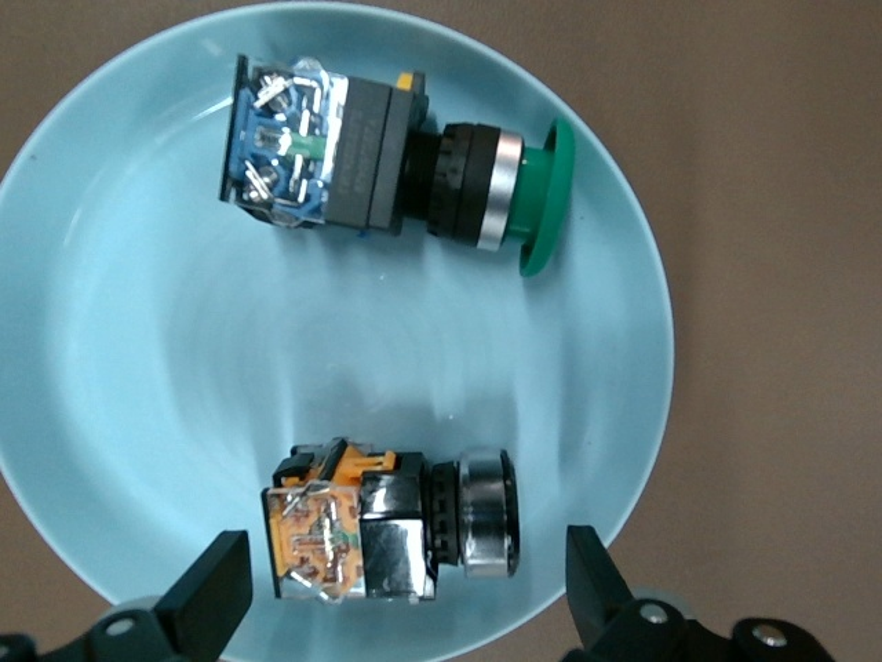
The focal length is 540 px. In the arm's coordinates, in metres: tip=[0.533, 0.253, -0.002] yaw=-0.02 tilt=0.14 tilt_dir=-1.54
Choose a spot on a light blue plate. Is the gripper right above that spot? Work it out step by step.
Light blue plate: at (123, 359)
Where the gripper would land: (412, 539)
Gap right in the image ≈ -0.084 m
Gap up in the image ≈ 0.058 m
Image right, in the arm's axes = (cos(yaw), sin(yaw)) = (cos(-0.02), sin(-0.02)) = (1.000, -0.020)
Image up, in the arm's axes = (-sin(yaw), cos(yaw)) = (0.020, 1.000)
Move = gap right × image right + gap up × image up = -0.084 × (1.000, -0.020) + 0.058 × (0.020, 1.000) = (-0.083, 0.060) m
Goal = tip + move = (0.533, 0.253) + (-0.083, 0.060) = (0.450, 0.313) m
Length of the move = √((-0.083)² + 0.060²) = 0.102 m
Lined up (within 0.02 m)? 0.102 ≥ 0.02, so no
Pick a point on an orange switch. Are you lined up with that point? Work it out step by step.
Orange switch: at (372, 533)
Where the gripper would land: (412, 539)
Gap right in the image ≈ -0.008 m
Gap up in the image ≈ 0.017 m
Image right, in the arm's axes = (cos(yaw), sin(yaw)) = (cos(-0.02), sin(-0.02)) = (1.000, -0.020)
Image up, in the arm's axes = (-sin(yaw), cos(yaw)) = (0.020, 1.000)
Move = gap right × image right + gap up × image up = -0.008 × (1.000, -0.020) + 0.017 × (0.020, 1.000) = (-0.008, 0.017) m
Goal = tip + move = (0.533, 0.253) + (-0.008, 0.017) = (0.525, 0.270) m
Length of the move = √((-0.008)² + 0.017²) = 0.019 m
Lined up (within 0.02 m)? 0.019 < 0.02, so yes
